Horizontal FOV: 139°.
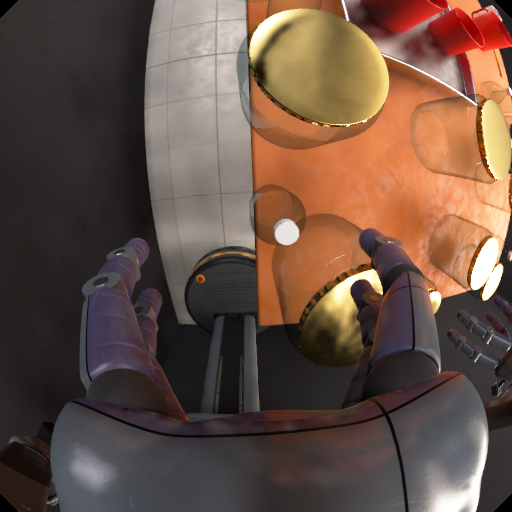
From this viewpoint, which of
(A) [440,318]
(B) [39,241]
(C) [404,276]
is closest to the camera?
(C) [404,276]

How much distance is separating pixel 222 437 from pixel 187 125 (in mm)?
1314

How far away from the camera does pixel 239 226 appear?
127.0 cm

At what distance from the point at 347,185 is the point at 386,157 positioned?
144 mm

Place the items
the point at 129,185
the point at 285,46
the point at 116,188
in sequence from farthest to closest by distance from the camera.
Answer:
the point at 129,185 > the point at 116,188 > the point at 285,46

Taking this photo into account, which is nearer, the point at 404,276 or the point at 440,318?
the point at 404,276

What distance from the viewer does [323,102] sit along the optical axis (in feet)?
0.685

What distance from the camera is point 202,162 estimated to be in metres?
1.104

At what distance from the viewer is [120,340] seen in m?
0.048

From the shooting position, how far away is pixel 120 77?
616 mm

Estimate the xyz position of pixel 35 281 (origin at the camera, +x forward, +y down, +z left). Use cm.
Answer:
(35.7, 7.2, 62.6)

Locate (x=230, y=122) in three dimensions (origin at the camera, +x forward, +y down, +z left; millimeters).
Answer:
(1016, -752, 144)

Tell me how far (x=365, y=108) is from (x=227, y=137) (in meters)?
1.013

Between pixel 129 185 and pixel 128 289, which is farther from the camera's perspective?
pixel 129 185

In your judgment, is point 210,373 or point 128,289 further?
point 210,373

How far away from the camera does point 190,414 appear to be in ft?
1.559

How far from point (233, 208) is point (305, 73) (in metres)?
1.051

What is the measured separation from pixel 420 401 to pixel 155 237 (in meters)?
1.409

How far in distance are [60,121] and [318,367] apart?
173.2cm

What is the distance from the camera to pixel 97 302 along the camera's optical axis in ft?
0.202

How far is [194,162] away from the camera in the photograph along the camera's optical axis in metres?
1.101

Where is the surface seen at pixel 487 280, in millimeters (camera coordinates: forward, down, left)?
(405, 85, -803)

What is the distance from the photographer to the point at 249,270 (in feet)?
3.607
